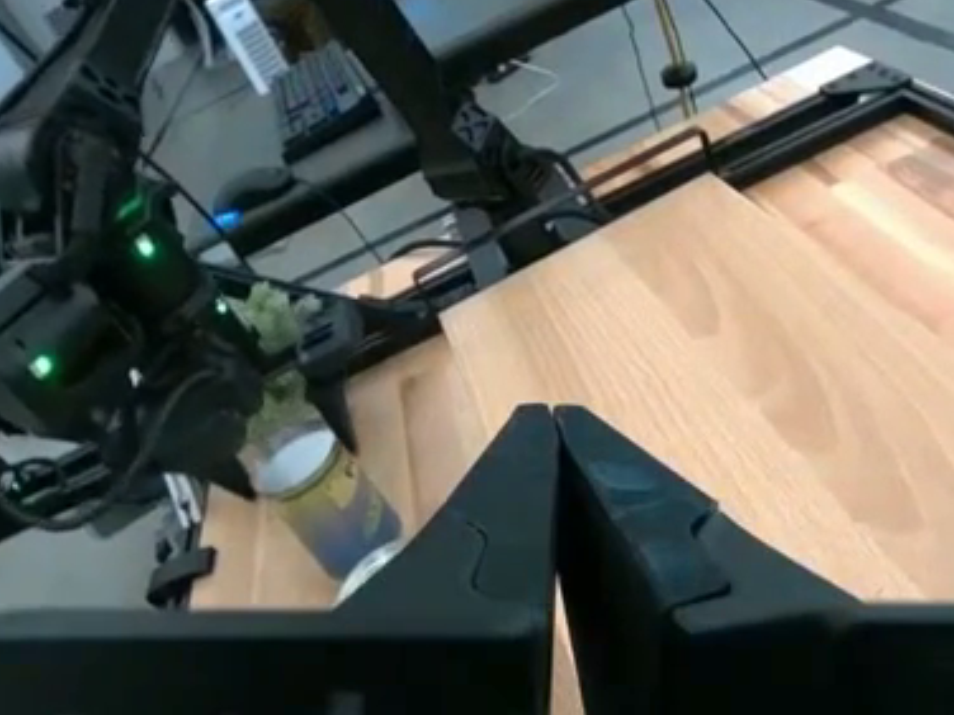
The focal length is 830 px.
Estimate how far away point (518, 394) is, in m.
0.434
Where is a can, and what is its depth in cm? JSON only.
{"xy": [338, 513], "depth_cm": 52.4}
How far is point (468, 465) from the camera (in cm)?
62.6
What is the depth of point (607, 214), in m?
0.751
